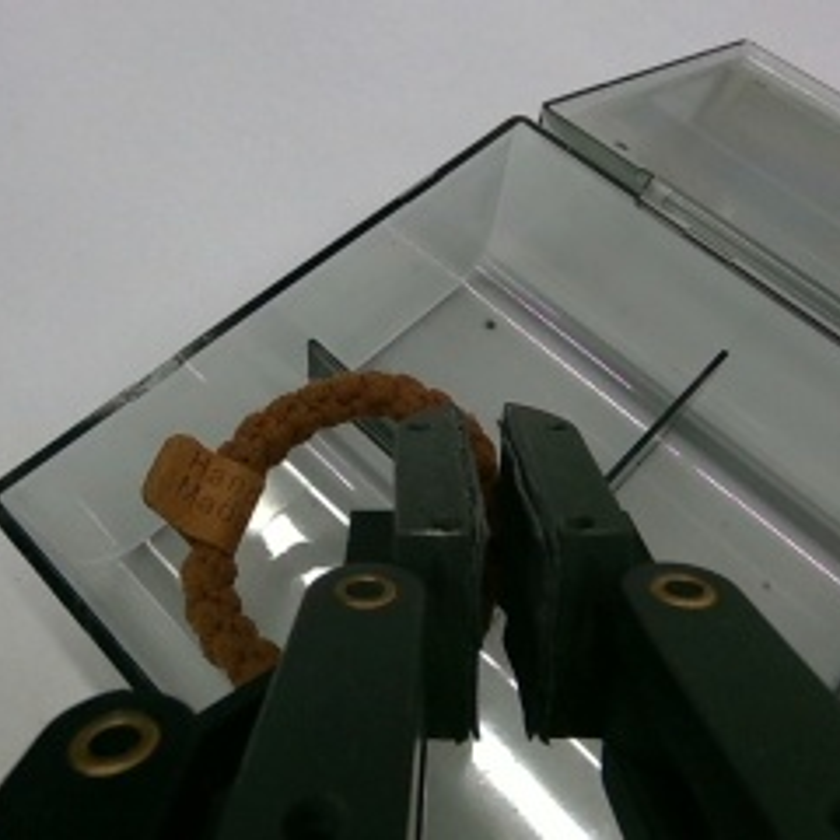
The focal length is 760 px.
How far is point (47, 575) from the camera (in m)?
0.103
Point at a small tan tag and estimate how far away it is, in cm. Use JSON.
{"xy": [201, 491], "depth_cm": 9.6}
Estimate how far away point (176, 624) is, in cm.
14.5
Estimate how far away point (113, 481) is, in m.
0.129
